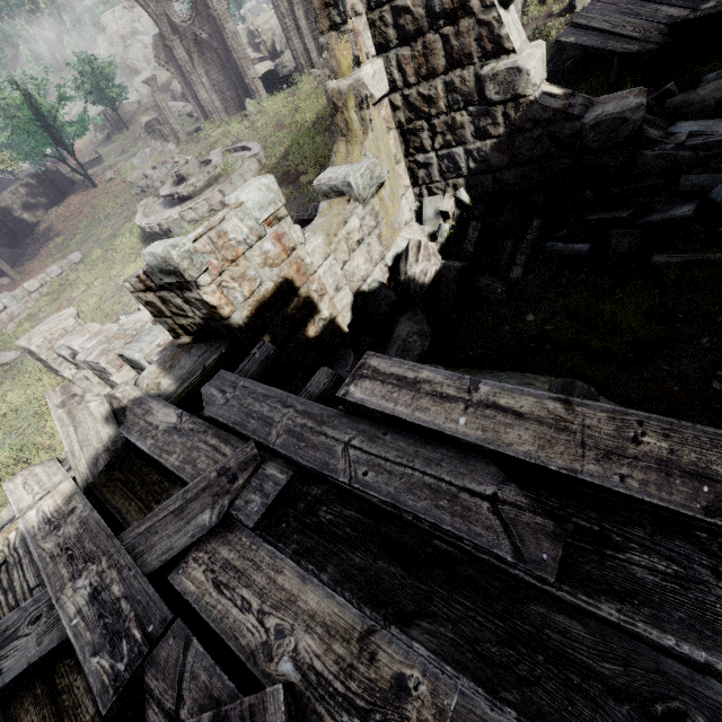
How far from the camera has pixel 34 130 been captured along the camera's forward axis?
24609 mm

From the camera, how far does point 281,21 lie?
1948 centimetres

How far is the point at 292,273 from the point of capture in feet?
12.6

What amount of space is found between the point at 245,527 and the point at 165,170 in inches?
982

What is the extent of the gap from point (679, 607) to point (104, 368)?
8607 millimetres

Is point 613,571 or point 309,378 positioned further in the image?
point 309,378

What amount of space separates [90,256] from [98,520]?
66.9ft

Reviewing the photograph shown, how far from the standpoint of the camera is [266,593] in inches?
61.2

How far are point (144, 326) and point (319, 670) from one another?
800 cm

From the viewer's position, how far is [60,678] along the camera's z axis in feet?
5.41

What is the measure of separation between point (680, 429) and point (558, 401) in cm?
42

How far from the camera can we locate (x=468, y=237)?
587 centimetres

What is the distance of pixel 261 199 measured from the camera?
3395 millimetres

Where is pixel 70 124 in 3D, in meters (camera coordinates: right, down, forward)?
(-20.72, -16.86, 25.75)

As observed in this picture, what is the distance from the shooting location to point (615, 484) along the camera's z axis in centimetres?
134

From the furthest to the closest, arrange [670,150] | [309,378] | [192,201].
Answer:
[192,201], [670,150], [309,378]

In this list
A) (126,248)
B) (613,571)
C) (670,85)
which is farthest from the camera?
(126,248)

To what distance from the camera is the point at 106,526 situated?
2.10 m

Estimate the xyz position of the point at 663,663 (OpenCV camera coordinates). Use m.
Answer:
(0.86, 0.86, 1.03)

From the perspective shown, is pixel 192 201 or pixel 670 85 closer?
pixel 670 85

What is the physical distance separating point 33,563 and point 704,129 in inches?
306

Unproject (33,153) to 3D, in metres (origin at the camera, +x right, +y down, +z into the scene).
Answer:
(-22.62, -14.29, 24.92)

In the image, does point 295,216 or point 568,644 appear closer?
point 568,644
